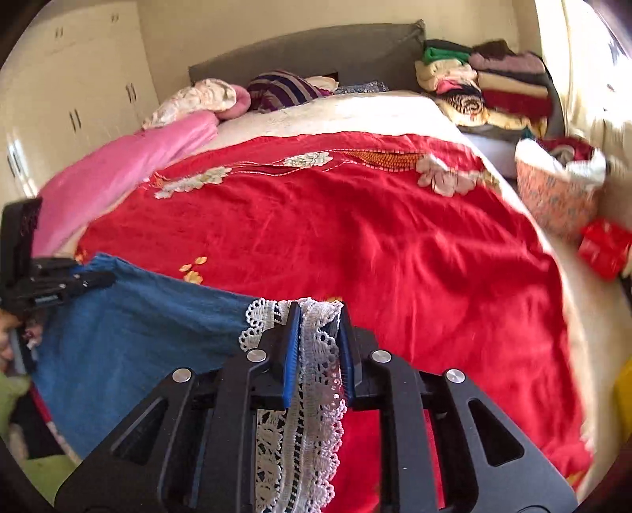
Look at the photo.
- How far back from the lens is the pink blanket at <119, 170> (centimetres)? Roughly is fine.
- 63 cm
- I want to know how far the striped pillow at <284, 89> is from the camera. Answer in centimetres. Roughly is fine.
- 124 cm
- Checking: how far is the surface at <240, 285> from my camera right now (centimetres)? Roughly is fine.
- 23 cm
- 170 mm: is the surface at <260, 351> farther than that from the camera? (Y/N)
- N
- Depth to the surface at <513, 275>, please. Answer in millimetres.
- 162 mm
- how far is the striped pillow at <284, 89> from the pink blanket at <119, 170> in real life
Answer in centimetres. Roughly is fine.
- 106 cm
